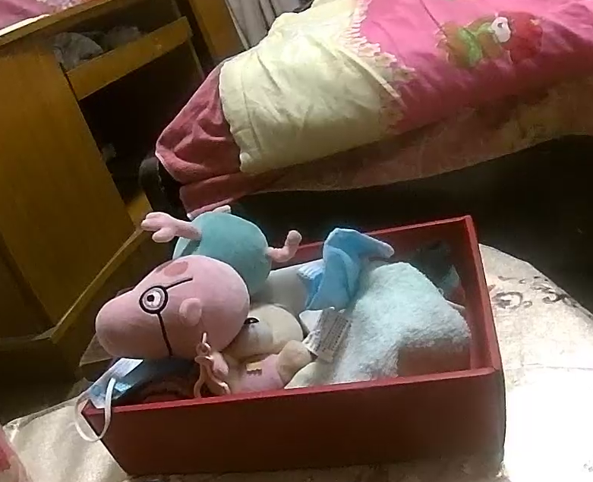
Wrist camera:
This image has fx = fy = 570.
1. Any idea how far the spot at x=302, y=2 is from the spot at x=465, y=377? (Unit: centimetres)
About 276.8 cm, straight-line.
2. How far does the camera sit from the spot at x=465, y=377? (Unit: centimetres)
It's about 29.5 cm away.
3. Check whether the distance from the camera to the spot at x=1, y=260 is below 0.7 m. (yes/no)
no
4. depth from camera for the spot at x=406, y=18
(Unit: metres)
Roughly 0.586 m from the viewpoint.
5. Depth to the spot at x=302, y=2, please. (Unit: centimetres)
273.5 cm, roughly.
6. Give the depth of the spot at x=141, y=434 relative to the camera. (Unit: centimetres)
It's 36.5 cm away.
